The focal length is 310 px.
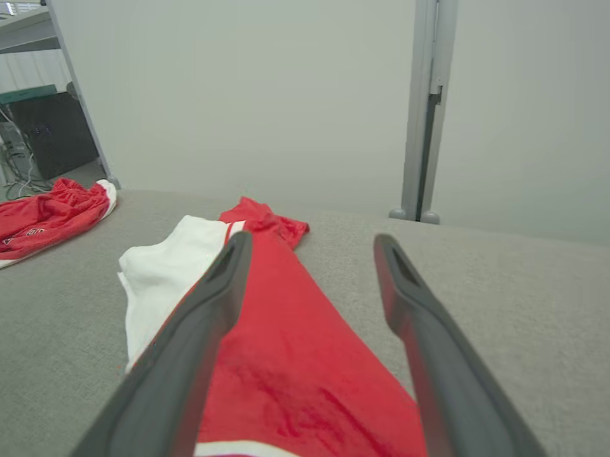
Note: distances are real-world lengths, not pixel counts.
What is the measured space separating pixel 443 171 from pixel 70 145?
2.269 metres

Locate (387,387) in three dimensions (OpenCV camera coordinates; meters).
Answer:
(0.048, 0.093, 0.179)

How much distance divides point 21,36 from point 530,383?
1.699m

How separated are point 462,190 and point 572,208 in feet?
0.641

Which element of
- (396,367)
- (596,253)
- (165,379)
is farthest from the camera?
(596,253)

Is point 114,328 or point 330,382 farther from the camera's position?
point 114,328

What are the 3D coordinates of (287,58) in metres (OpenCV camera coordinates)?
(-0.036, -0.355, 0.641)

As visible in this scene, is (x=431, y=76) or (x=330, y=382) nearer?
(x=330, y=382)

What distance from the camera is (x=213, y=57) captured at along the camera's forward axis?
2.332ft

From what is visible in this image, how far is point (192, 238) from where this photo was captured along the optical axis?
29.2 centimetres

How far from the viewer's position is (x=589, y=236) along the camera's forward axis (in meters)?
0.553

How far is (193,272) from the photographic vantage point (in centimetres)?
26.3

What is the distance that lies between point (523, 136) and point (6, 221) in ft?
2.667

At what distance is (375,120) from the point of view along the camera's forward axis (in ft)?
2.055

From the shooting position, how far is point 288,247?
29.0cm

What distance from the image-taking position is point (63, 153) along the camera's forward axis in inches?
76.50

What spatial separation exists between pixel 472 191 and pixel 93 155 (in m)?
2.363

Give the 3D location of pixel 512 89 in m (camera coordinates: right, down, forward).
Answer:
(0.353, -0.237, 0.505)

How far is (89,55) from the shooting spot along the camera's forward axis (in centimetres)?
86.2

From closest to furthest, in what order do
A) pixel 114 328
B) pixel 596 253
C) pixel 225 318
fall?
1. pixel 225 318
2. pixel 114 328
3. pixel 596 253

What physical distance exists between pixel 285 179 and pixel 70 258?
498 mm

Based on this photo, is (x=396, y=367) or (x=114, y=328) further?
(x=114, y=328)

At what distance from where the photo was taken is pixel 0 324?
0.288 meters
